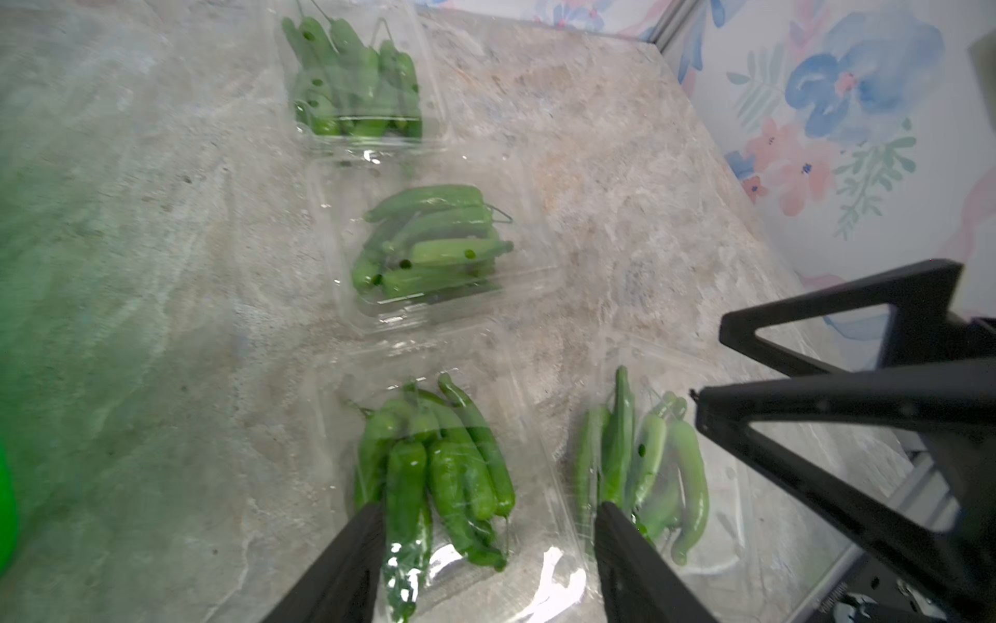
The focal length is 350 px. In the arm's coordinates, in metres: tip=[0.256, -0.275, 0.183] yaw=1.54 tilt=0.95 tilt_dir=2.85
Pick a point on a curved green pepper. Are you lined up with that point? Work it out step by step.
Curved green pepper: at (465, 407)
Spot straight below the gripper: (419, 503)
Error right in the image ~ 0.030 m
Error up in the image ~ 0.056 m
Image right, in the arm's axes = (cos(yaw), sin(yaw)) = (cos(1.54), sin(1.54)) = (0.031, 1.000)
Image up, in the arm's axes = (-sin(yaw), cos(yaw)) = (-1.000, 0.031)
Move = error right * image right + error up * image up = 0.030 * (0.031, 1.000) + 0.056 * (-1.000, 0.031) = (-0.055, 0.032) m
Goal = tip + move = (0.256, -0.275) + (-0.055, 0.032) = (0.201, -0.243) m
Distance to move = sqrt((-0.055)**2 + 0.032**2) = 0.064 m
Lined up (within 0.02 m)? 0.064 >= 0.02, so no
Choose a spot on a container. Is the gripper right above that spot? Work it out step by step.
Container: at (347, 185)
Spot straight below the gripper: (419, 503)
Error right in the image ~ -0.075 m
Error up in the image ~ 0.235 m
Image right, in the arm's axes = (cos(yaw), sin(yaw)) = (cos(1.54), sin(1.54)) = (0.031, 1.000)
Image up, in the arm's axes = (-sin(yaw), cos(yaw)) = (-1.000, 0.031)
Move = error right * image right + error up * image up = -0.075 * (0.031, 1.000) + 0.235 * (-1.000, 0.031) = (-0.237, -0.068) m
Goal = tip + move = (0.256, -0.275) + (-0.237, -0.068) = (0.019, -0.343) m
Distance to move = sqrt((-0.237)**2 + (-0.068)**2) = 0.247 m
Lined up (within 0.02 m)? 0.247 >= 0.02, so no
